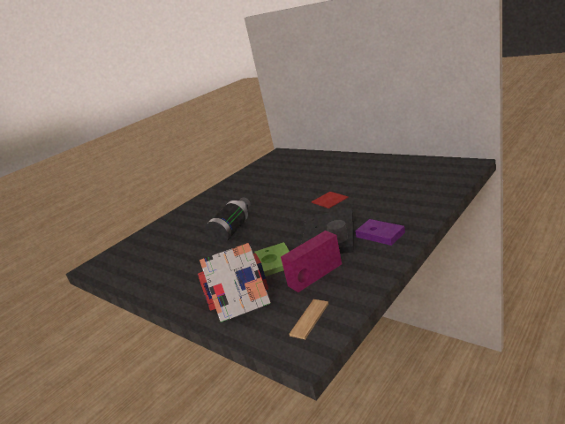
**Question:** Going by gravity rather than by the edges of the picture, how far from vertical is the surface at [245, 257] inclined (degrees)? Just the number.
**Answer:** 37

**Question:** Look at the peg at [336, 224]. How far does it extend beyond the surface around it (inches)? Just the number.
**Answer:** 1.2

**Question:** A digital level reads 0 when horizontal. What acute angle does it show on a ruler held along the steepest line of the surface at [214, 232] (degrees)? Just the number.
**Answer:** 90

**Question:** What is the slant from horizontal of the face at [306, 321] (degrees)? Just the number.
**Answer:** 0

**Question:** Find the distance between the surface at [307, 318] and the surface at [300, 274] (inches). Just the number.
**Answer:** 4.3

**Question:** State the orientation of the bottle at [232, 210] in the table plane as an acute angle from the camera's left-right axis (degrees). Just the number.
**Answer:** 68

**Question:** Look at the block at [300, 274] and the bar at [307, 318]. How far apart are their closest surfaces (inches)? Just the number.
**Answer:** 1.6

